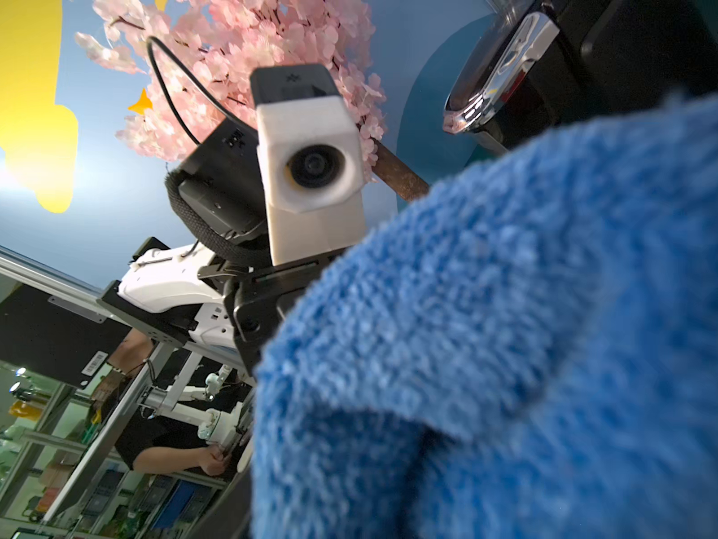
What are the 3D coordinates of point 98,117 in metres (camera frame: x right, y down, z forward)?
(-0.508, -0.280, 0.632)

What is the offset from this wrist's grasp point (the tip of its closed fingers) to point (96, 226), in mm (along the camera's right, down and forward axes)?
(-572, -136, 605)

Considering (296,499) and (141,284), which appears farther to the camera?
(141,284)

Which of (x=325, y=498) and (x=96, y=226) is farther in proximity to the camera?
(x=96, y=226)

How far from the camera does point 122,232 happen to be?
0.71 meters

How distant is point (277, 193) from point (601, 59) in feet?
0.97

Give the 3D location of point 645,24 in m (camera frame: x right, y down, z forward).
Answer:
(0.239, -0.190, 0.225)

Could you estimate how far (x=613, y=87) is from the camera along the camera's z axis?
24.3 centimetres

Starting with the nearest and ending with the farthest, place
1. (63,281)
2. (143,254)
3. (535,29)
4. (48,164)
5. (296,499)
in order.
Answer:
1. (296,499)
2. (535,29)
3. (143,254)
4. (48,164)
5. (63,281)

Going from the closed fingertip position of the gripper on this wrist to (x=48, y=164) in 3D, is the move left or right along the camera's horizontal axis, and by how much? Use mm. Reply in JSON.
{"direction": "left", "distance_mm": 623}

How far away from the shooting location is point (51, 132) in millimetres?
632

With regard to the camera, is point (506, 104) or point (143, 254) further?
point (143, 254)

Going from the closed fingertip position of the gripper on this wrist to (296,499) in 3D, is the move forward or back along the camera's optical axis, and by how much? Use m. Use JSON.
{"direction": "back", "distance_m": 0.049}

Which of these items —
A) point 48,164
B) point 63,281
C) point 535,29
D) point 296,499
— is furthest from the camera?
point 63,281

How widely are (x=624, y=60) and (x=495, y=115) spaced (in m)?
0.11

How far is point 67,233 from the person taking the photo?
0.70 m

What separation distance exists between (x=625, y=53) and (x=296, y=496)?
362mm

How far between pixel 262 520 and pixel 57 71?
0.86 metres

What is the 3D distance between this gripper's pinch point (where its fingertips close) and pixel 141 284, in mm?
411

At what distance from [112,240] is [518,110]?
2.709 ft

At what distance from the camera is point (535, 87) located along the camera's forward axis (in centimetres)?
25.5

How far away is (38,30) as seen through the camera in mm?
576

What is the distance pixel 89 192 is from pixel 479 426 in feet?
2.86

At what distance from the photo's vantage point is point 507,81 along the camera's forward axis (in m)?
0.25

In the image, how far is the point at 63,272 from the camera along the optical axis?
28.76 inches

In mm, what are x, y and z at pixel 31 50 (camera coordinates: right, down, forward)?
(-586, -368, 585)

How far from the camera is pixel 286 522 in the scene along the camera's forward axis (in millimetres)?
49
